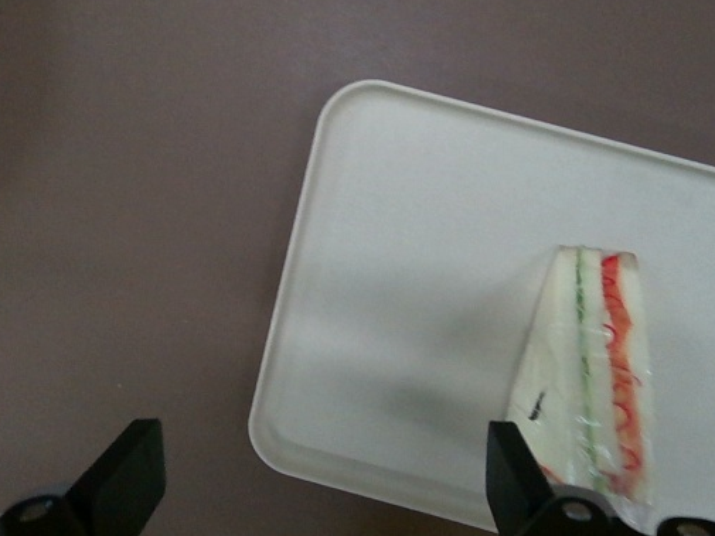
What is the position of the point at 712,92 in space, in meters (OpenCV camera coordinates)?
(0.212, -0.105, 0.317)

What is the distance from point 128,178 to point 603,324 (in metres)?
0.310

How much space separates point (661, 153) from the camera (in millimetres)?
324

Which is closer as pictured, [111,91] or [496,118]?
[496,118]

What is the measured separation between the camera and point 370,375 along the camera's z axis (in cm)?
37.0

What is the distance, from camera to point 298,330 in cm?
36.9

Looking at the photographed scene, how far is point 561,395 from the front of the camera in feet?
0.992

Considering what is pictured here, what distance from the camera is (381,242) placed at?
0.352 meters

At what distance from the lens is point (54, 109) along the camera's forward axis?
36.0 centimetres

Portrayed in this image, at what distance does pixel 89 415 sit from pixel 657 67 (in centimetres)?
44.2

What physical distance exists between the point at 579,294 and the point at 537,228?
4.9 centimetres

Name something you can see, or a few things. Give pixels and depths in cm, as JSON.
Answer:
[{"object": "cream tray", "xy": [395, 259], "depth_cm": 35.3}, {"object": "sandwich", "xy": [592, 357], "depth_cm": 30.2}]

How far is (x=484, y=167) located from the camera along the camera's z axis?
33.6cm

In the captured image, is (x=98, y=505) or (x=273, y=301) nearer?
(x=98, y=505)

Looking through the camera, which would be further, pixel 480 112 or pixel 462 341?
pixel 462 341

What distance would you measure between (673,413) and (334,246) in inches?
9.63

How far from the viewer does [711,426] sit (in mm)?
351

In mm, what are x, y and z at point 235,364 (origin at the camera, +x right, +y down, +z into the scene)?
(-83, 66, 381)
